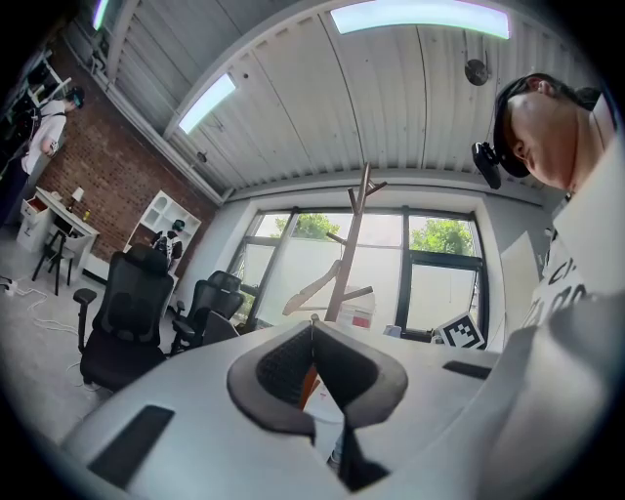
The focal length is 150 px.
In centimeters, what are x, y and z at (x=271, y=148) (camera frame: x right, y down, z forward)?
(-58.5, -148.8, 188.2)

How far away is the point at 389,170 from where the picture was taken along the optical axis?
5.366ft

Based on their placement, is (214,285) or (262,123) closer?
(214,285)

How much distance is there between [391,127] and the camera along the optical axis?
1198 mm

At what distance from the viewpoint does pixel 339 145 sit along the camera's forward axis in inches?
63.29

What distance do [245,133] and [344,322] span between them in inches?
101.54

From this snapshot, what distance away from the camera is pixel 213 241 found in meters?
2.616

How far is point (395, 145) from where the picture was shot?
1371mm

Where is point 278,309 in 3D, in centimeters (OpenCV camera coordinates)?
(-44.1, 78.9, 187.1)

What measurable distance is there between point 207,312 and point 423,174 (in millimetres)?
2805

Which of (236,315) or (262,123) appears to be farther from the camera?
(236,315)

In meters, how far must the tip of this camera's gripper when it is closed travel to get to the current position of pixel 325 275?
0.256

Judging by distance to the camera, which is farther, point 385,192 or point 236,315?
point 236,315

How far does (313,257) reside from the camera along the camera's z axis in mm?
2038

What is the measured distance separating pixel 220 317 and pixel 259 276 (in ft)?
4.429

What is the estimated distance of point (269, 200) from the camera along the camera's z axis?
2598 millimetres

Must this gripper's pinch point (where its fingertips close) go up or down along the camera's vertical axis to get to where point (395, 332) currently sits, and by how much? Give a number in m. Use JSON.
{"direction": "down", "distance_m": 0.119}

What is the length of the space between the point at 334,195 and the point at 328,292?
1.327 meters

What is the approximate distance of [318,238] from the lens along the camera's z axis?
2152 millimetres

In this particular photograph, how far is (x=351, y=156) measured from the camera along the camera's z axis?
1698mm

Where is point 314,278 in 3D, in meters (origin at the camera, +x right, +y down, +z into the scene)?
(0.039, 0.372, 1.888)

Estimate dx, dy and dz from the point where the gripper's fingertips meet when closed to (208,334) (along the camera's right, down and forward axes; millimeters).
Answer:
(-857, 641, 862)

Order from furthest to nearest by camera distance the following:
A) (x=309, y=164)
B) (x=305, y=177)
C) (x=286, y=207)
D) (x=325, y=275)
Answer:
(x=286, y=207) → (x=305, y=177) → (x=309, y=164) → (x=325, y=275)

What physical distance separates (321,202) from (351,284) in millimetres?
1318

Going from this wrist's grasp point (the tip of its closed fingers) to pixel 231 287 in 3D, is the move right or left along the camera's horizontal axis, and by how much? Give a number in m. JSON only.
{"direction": "left", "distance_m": 0.800}

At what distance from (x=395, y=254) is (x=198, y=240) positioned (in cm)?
371.0

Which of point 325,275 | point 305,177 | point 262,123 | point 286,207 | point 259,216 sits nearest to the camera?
point 325,275
